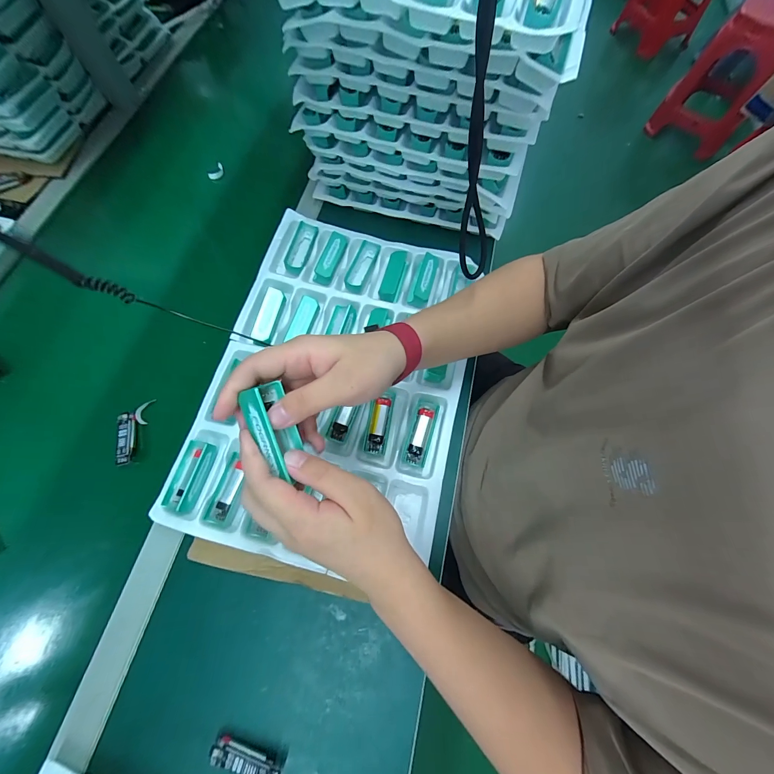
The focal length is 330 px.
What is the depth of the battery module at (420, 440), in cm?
40.1
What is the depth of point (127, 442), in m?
0.409
